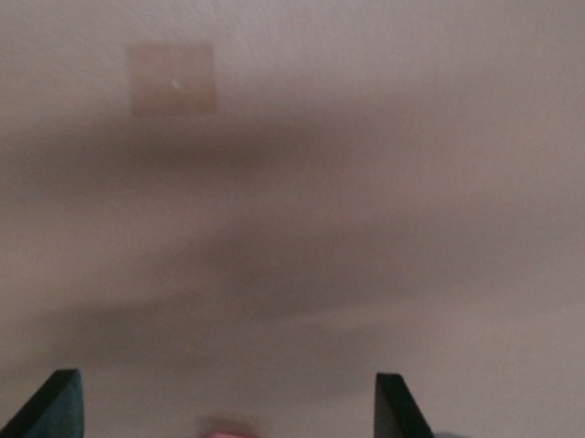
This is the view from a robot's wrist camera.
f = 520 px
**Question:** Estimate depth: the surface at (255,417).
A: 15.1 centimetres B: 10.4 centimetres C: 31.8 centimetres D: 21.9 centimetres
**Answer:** D

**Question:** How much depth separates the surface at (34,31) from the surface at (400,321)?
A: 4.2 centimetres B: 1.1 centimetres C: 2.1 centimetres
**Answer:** A

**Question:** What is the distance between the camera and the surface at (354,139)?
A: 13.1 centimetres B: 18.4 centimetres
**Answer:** B

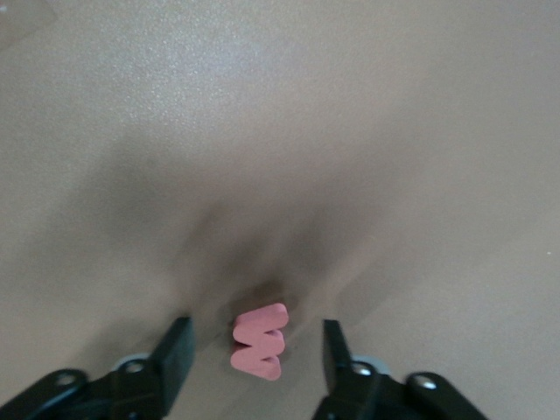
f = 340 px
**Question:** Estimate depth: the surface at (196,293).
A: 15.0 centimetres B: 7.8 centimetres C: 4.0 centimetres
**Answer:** A

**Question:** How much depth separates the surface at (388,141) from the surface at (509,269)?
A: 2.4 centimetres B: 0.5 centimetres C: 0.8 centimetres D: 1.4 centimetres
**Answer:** A

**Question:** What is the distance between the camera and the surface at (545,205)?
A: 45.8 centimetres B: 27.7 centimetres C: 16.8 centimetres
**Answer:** C

